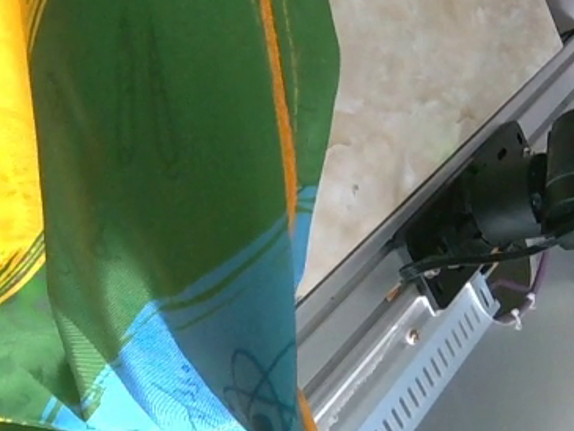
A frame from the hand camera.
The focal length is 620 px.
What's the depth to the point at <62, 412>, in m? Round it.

0.24

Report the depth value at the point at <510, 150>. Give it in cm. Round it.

54

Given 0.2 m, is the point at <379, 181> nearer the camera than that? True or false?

False

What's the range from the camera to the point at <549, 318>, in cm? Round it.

55

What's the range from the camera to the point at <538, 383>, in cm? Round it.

53

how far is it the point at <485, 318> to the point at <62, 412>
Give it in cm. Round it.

36

